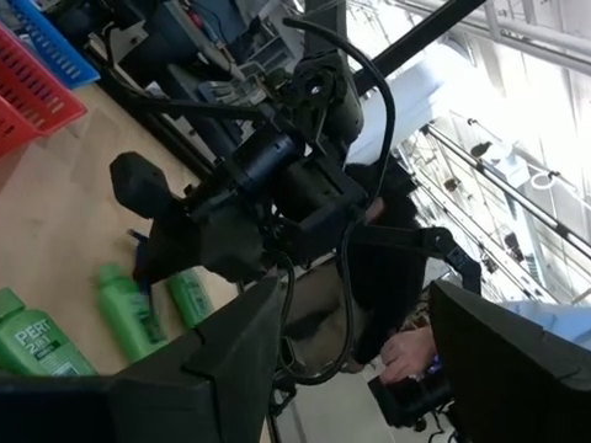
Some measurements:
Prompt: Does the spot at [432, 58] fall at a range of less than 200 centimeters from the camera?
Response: Nope.

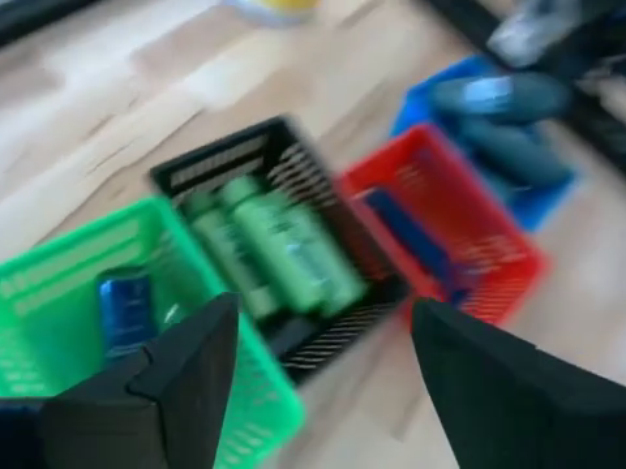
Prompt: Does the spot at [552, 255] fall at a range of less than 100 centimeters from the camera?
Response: Yep.

